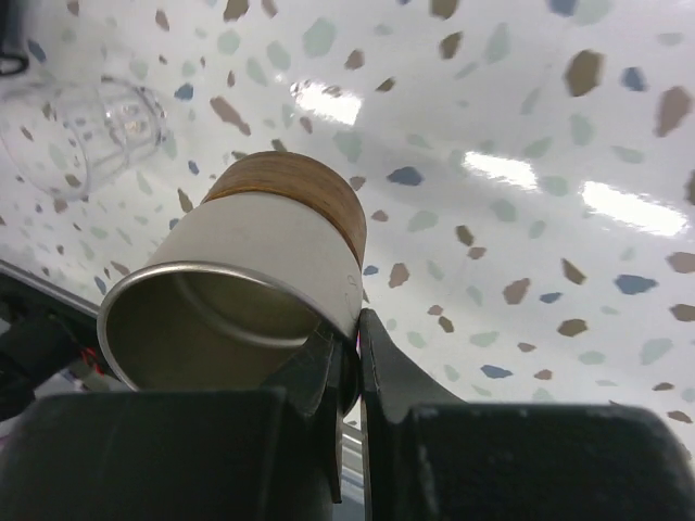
The spot at pixel (x=598, y=232) is at a depth of 219 mm.
From the camera, the spot at pixel (x=437, y=283) is more distant than the spot at pixel (x=564, y=103) by 73 mm.
By my estimate, the spot at pixel (x=624, y=325) is 239 mm from the camera.
Looking at the spot at pixel (x=457, y=272) and the spot at pixel (x=189, y=219), the camera sits closer to the spot at pixel (x=189, y=219).
The range from the camera to the spot at pixel (x=489, y=41) is 194 mm.
